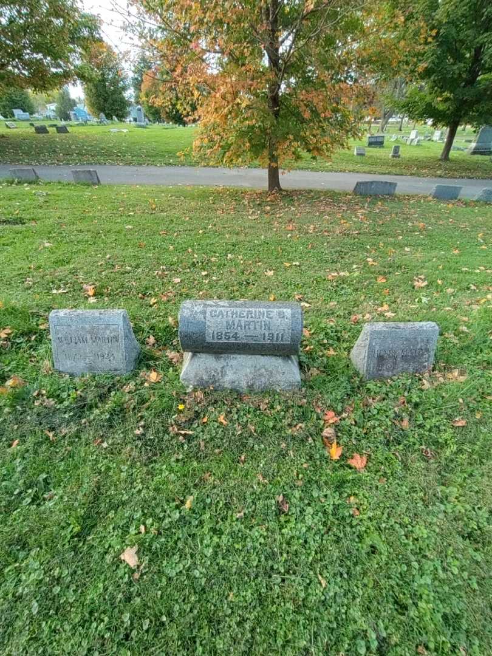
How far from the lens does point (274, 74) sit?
7.77 m

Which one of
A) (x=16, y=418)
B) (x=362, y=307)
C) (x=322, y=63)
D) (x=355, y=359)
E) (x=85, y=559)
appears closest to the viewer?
(x=85, y=559)

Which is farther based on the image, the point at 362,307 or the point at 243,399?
the point at 362,307

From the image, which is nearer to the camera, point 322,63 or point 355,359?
point 355,359

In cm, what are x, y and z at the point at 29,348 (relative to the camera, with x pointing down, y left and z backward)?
(22, 224, -373)

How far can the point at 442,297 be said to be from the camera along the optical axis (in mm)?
4898

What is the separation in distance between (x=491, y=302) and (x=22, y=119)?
171 ft

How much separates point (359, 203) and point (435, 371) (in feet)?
24.1

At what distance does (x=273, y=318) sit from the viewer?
3098 mm

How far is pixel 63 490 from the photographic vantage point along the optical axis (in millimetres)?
2490

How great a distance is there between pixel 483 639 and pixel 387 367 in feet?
6.60

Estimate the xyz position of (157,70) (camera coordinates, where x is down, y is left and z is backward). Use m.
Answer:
(-5.86, 2.01, -8.22)

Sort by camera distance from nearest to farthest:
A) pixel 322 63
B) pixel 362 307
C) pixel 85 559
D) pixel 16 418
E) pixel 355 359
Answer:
pixel 85 559 → pixel 16 418 → pixel 355 359 → pixel 362 307 → pixel 322 63

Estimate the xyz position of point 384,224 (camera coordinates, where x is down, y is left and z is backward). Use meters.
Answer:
(-2.28, -3.04, -7.93)

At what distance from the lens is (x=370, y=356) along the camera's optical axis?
3.37m

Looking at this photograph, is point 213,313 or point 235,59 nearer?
point 213,313

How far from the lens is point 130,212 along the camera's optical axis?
316 inches

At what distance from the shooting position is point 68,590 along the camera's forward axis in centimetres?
197

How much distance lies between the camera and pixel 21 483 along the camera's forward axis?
2.51m

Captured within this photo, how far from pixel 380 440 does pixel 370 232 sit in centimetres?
551

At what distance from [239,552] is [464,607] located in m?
1.23

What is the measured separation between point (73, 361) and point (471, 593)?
3.38 m

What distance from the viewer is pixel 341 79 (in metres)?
8.05
